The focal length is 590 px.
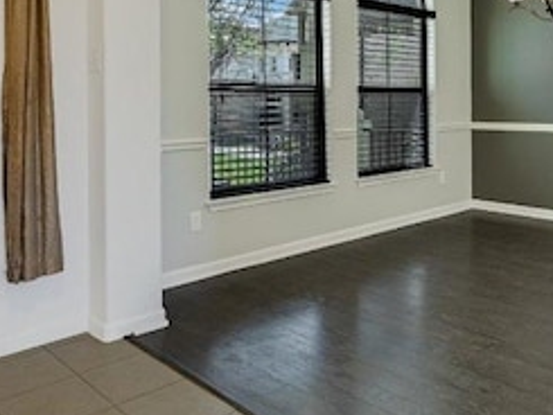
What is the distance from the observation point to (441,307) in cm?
343

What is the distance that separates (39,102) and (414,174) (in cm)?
363

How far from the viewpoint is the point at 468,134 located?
19.7 feet

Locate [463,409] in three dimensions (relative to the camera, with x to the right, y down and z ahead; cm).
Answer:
(70, 73, 239)

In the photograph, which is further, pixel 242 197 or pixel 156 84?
pixel 242 197

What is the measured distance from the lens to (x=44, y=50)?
2.60 metres

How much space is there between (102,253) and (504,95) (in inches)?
173

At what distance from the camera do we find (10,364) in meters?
2.73

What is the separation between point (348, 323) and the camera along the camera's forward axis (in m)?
3.20

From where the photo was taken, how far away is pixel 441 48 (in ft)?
18.1

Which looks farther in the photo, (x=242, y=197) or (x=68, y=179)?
(x=242, y=197)

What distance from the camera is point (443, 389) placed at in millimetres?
2539

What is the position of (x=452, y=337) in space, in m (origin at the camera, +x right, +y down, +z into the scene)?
(0.86, 0.60, 3.04)

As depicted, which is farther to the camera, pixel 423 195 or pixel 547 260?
pixel 423 195

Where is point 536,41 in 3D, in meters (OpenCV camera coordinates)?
(2.45, -1.59, 5.39)

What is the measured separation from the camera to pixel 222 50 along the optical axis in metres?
3.87

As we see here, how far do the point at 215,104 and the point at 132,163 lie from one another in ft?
3.78

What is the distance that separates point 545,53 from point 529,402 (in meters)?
3.97

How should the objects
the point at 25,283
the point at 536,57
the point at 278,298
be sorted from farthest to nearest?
the point at 536,57
the point at 278,298
the point at 25,283

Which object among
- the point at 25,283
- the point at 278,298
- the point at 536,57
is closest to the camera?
the point at 25,283

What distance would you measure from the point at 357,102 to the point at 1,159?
2.95 m

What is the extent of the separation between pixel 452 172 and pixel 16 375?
4.44 metres

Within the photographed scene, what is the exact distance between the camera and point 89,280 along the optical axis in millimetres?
3020
